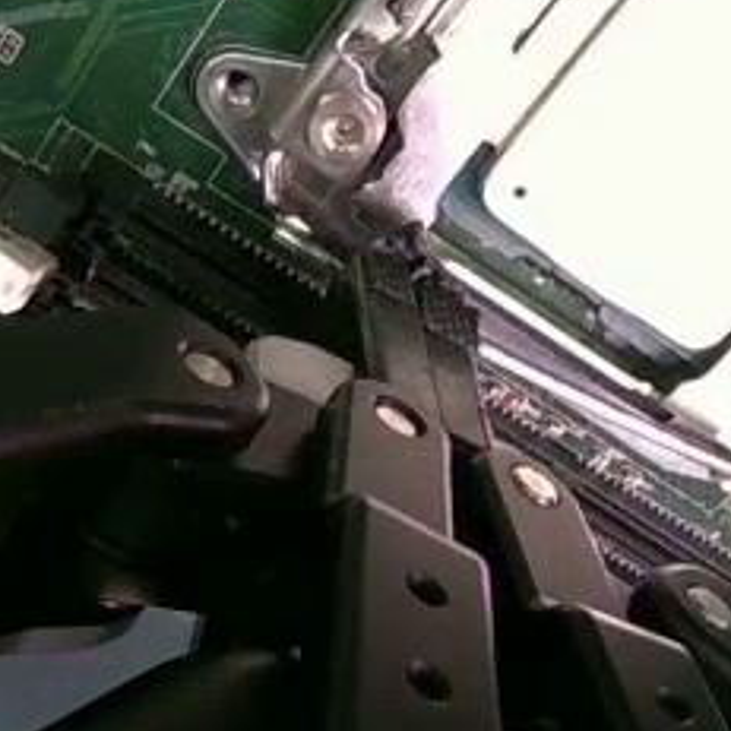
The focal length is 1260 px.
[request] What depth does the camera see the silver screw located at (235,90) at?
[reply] 0.15 metres
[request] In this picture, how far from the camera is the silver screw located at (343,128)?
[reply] 0.15 metres
